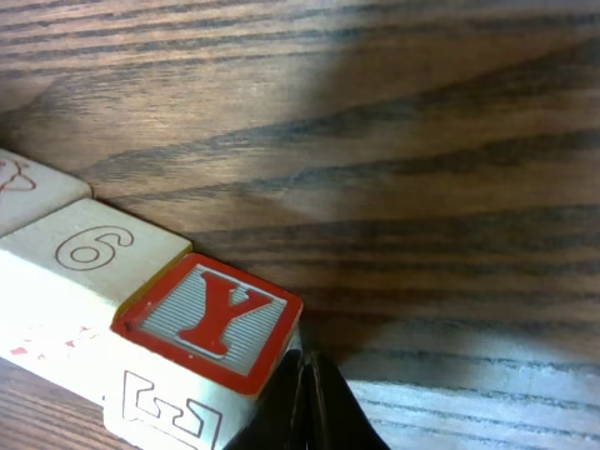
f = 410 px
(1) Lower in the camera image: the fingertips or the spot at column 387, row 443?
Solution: the spot at column 387, row 443
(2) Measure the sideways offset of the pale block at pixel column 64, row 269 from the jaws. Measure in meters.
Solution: 0.048 to the left
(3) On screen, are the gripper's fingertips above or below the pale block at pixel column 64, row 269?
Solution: below
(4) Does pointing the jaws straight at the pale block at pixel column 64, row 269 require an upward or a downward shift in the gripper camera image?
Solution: up
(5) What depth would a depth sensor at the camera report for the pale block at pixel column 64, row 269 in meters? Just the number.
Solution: 0.080
